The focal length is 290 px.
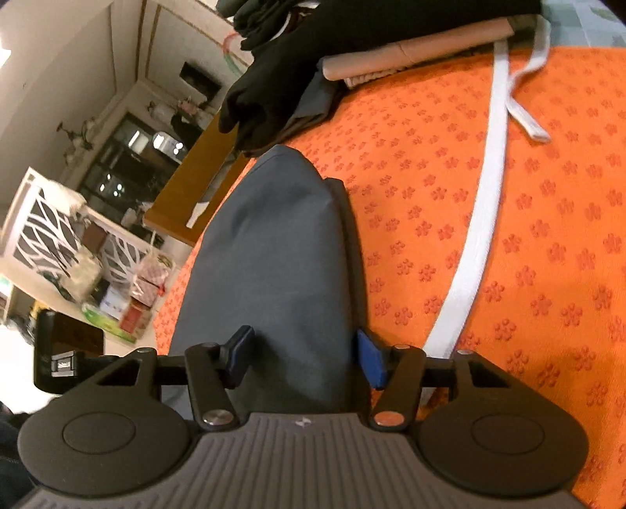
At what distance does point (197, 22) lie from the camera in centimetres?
221.1

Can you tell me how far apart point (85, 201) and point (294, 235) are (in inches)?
94.46

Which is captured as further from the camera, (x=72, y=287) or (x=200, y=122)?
(x=200, y=122)

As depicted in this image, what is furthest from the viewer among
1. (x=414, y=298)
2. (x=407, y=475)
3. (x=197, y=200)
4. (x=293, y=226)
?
(x=197, y=200)

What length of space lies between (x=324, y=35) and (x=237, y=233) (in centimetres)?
26.3

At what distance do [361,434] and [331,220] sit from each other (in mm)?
139

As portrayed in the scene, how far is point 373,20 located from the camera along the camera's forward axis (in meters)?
0.218

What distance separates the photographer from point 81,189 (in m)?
3.348

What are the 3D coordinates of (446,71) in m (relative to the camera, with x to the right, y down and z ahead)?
(0.152, -0.209, 0.239)

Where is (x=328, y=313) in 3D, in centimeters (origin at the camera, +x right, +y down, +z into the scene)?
(1.1, 2.3, 13.7)

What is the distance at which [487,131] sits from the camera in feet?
0.564

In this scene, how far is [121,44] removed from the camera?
252.0 cm

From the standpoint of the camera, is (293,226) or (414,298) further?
(293,226)

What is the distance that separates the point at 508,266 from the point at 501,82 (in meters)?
0.173

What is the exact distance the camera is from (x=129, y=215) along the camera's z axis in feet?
9.472

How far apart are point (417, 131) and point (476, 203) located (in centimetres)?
11.3

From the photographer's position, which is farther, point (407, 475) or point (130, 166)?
point (130, 166)

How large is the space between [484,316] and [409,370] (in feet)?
0.251

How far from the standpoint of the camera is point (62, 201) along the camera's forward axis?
1.644m

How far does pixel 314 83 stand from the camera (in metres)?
0.402

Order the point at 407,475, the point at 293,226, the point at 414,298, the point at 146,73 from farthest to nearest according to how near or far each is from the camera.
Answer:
1. the point at 146,73
2. the point at 293,226
3. the point at 414,298
4. the point at 407,475

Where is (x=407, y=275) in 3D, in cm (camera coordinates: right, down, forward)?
(6.3, 0.7, 17.5)

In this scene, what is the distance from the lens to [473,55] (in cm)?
21.7
